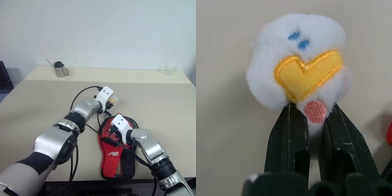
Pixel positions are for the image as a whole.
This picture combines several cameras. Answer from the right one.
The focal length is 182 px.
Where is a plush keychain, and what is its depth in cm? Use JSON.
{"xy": [300, 67], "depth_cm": 7.4}
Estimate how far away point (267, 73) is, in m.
0.077
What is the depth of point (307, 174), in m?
0.066
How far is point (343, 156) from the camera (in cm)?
6.2
